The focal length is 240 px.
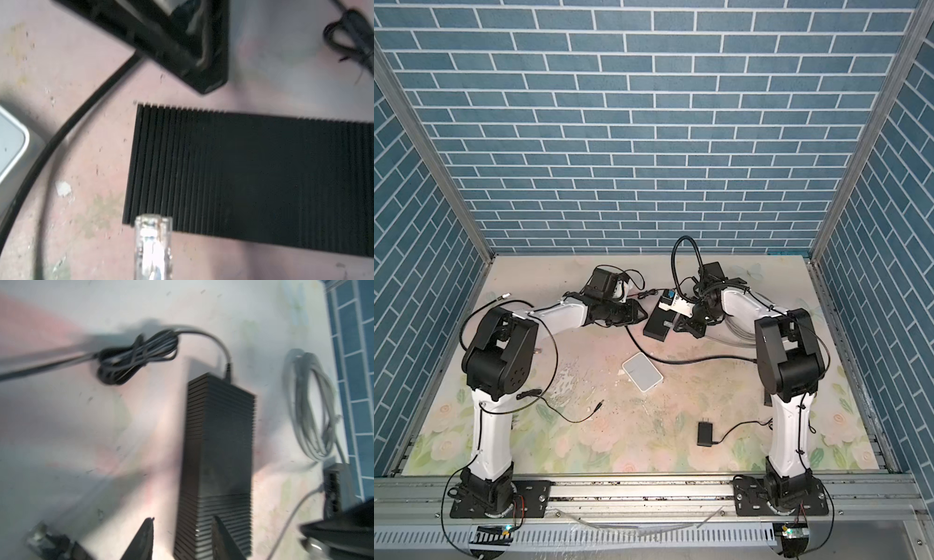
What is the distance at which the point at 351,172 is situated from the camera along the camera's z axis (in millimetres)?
166

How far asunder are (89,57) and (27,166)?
88 mm

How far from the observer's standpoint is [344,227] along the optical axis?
15.6 centimetres

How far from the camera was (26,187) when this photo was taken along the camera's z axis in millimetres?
133

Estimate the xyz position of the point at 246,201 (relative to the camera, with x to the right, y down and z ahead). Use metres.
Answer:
(0.036, 0.037, 0.156)

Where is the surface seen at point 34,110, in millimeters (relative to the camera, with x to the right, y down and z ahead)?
(-111, -20, 166)

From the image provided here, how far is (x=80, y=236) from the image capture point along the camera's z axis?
0.143 m

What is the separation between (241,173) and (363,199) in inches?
2.81

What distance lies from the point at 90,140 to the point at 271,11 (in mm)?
158

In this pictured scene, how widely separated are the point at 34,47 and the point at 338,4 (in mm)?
226

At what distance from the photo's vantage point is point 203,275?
5.62 inches

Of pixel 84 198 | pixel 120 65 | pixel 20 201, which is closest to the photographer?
pixel 20 201

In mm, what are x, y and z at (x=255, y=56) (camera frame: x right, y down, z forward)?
(46, -54, 189)

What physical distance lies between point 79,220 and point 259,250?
0.371ft

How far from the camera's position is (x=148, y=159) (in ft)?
0.522

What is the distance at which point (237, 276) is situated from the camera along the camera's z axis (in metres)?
0.144

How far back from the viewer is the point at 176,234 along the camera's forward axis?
0.487 ft

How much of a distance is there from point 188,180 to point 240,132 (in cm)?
4.5

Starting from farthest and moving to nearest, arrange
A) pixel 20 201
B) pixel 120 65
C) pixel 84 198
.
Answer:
pixel 120 65 > pixel 84 198 > pixel 20 201

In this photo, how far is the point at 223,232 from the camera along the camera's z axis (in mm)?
149

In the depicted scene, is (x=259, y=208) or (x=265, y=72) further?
(x=265, y=72)

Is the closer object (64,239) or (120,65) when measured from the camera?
(64,239)

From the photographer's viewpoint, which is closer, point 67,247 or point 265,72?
point 67,247
